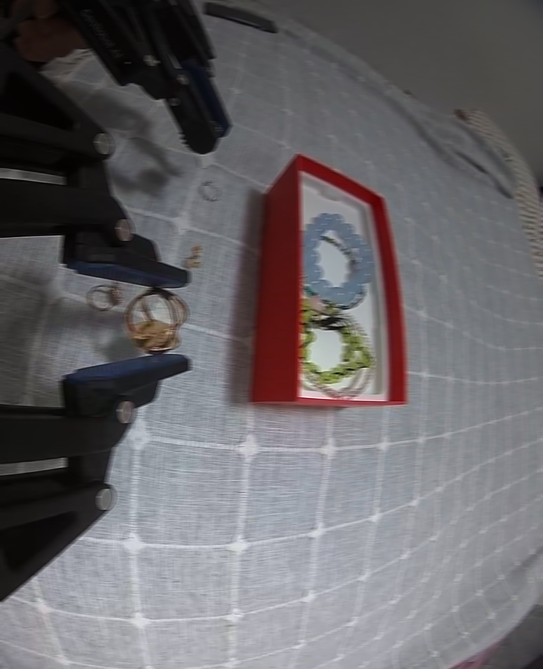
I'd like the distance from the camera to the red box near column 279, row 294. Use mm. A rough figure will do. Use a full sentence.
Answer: The red box near column 279, row 294 sits about 181 mm away.
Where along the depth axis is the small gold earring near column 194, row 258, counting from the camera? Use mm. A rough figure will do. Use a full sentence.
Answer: The small gold earring near column 194, row 258 sits about 192 mm away.
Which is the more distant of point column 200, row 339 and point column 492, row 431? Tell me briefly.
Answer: The farther one is point column 492, row 431.
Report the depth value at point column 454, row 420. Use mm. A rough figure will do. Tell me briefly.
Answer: About 331 mm from the camera.
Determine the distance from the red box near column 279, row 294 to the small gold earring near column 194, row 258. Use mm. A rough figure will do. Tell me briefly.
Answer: About 65 mm, straight-line.
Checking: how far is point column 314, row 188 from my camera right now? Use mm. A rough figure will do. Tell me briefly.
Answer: Looks like 220 mm.
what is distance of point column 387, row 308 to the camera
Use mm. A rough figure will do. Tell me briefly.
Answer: Maybe 215 mm.
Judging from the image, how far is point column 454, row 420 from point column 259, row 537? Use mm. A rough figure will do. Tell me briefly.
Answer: Around 306 mm.
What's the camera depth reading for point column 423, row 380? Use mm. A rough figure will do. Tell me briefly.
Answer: Maybe 299 mm.
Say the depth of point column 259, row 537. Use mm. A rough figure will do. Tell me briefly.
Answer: Roughly 168 mm from the viewpoint.
